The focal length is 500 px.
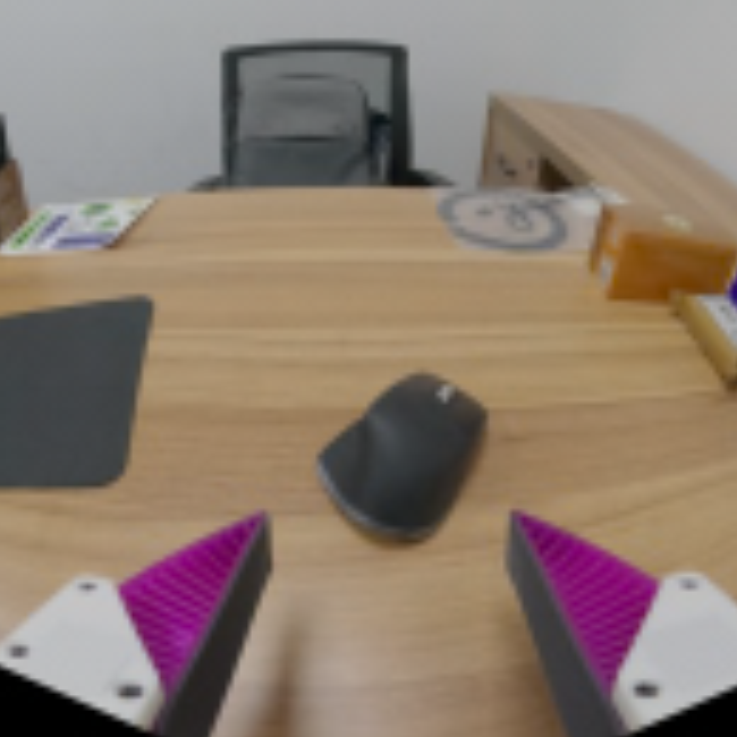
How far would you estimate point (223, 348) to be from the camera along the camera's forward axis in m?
0.38

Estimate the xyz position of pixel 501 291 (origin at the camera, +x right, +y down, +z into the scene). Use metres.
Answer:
(0.124, -0.071, 0.447)

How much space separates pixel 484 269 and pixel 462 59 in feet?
4.49

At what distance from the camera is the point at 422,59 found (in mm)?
1441

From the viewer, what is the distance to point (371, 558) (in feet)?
0.84

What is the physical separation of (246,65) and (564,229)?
0.82 m

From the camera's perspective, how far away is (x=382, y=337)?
1.290ft

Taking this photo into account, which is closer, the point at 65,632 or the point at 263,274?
the point at 65,632

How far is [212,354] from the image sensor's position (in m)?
0.37

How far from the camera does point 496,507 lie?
0.917 feet

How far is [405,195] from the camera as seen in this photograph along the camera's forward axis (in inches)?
23.84

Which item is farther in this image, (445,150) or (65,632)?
(445,150)

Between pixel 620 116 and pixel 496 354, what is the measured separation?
1263 mm

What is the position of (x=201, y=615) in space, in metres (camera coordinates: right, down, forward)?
(-0.039, 0.058, 0.101)

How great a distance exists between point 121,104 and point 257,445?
1.75 metres

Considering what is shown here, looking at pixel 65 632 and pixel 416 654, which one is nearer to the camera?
pixel 65 632

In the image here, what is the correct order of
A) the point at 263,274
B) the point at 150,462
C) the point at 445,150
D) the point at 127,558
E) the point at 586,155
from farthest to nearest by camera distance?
the point at 445,150
the point at 586,155
the point at 263,274
the point at 150,462
the point at 127,558

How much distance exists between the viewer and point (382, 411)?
0.894ft

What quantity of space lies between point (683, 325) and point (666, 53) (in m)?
1.11

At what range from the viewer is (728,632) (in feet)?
0.22

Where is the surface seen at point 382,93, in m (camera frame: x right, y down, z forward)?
(0.026, -0.614, 0.993)

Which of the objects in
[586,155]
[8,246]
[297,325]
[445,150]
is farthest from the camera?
[445,150]

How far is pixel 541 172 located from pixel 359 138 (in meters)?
0.39
